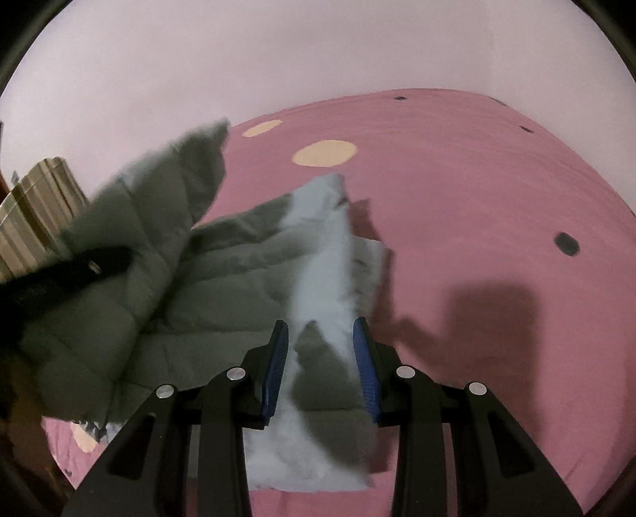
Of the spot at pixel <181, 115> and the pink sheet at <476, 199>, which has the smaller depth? The pink sheet at <476, 199>.
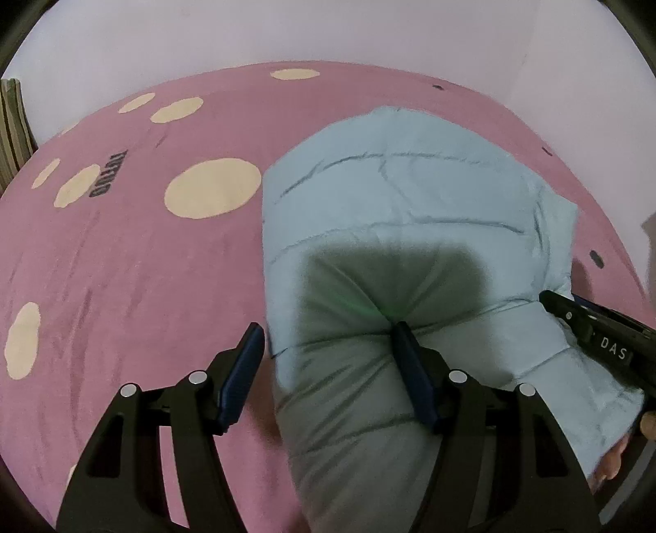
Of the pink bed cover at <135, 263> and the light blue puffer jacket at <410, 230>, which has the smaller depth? The light blue puffer jacket.
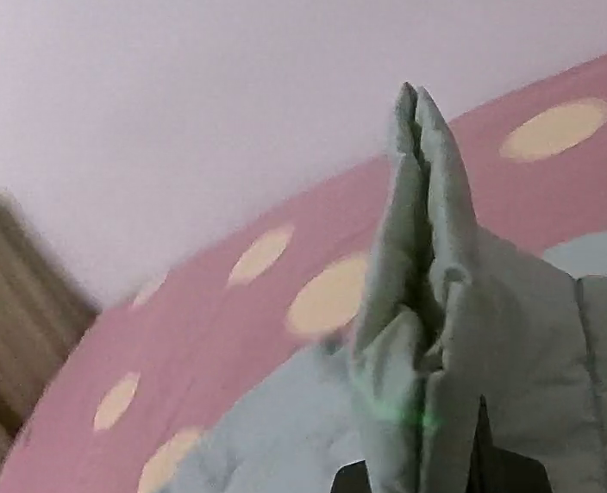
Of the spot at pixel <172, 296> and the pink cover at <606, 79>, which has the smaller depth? The pink cover at <606, 79>.
